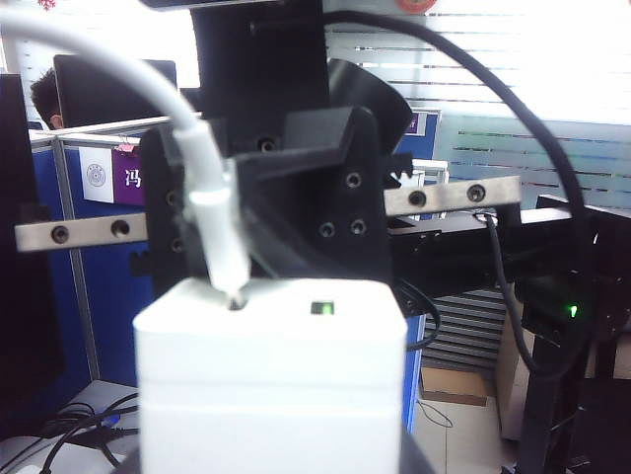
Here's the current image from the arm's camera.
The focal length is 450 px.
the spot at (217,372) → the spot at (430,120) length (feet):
6
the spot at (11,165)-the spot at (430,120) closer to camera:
spot at (11,165)
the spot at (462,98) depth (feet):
5
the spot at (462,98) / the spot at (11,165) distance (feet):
5
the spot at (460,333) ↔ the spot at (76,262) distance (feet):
5
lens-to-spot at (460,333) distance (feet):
7
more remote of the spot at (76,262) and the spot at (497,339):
spot at (497,339)
